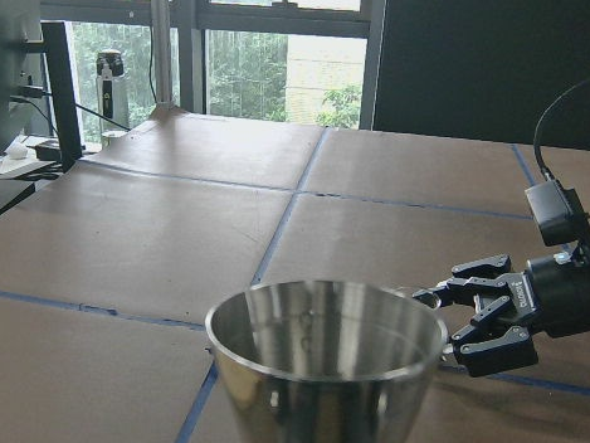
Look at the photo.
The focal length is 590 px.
Input: Please report the distance between the lens and pixel (466, 126). [cm]
Output: 193.7
Input: Roughly how far is pixel (512, 360) from pixel (22, 92) in the actual scene? [cm]
Output: 94.4
Input: How far is pixel (22, 92) from where the picture was taken? [cm]
Output: 104.9
Input: At what distance from the camera does pixel (230, 120) appear? [cm]
Output: 133.9
Input: From this vantage point, how far off is pixel (562, 439)? [cm]
Output: 50.5
Input: Depth to pixel (88, 288), please. [cm]
Output: 67.3
